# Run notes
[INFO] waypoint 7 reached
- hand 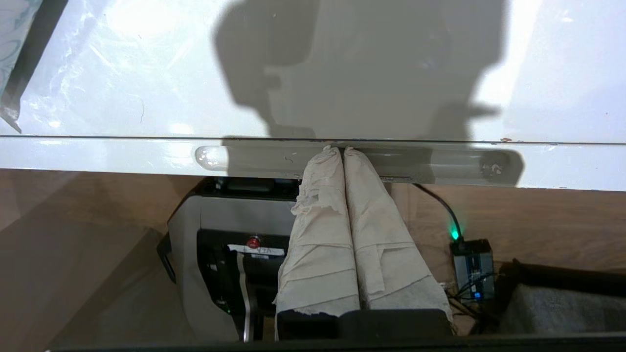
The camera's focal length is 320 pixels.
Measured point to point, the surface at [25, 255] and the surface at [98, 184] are 0.279 m apart.
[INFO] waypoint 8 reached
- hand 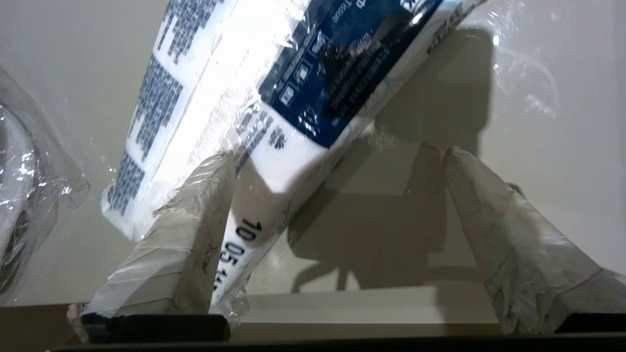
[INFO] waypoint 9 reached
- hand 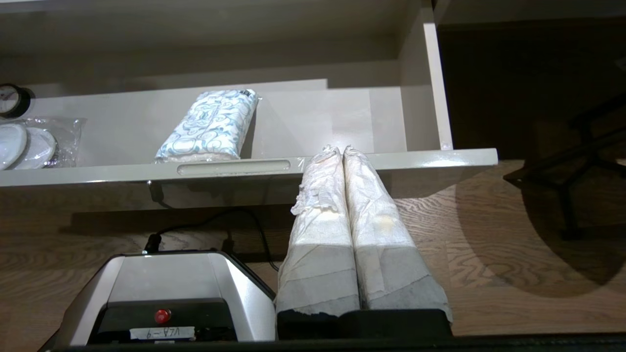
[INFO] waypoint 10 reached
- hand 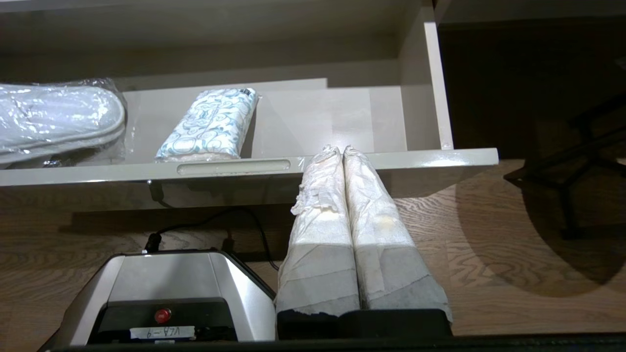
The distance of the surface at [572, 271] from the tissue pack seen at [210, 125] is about 0.992 m.
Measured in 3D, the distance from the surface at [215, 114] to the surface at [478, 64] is 0.885 m.
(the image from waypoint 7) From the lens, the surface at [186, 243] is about 0.718 m away.
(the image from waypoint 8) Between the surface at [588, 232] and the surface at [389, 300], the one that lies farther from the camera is the surface at [389, 300].
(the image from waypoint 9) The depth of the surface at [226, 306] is 0.623 m.
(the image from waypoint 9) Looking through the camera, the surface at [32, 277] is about 0.893 m away.
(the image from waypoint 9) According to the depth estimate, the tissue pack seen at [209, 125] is 0.445 m from the camera.
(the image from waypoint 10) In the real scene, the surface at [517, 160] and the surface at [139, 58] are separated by 0.995 m, point to point.
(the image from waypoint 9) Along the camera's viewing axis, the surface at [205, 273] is 0.637 m out.
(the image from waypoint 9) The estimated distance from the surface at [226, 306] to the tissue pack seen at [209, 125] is 0.377 m.
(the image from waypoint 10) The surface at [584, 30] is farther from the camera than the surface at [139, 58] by 0.417 m.
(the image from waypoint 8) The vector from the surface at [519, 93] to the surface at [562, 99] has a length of 0.037 m.
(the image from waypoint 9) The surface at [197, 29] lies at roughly 0.533 m from the camera.
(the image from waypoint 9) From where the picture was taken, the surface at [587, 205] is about 0.903 m away.
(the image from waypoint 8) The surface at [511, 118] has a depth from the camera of 0.310 m.
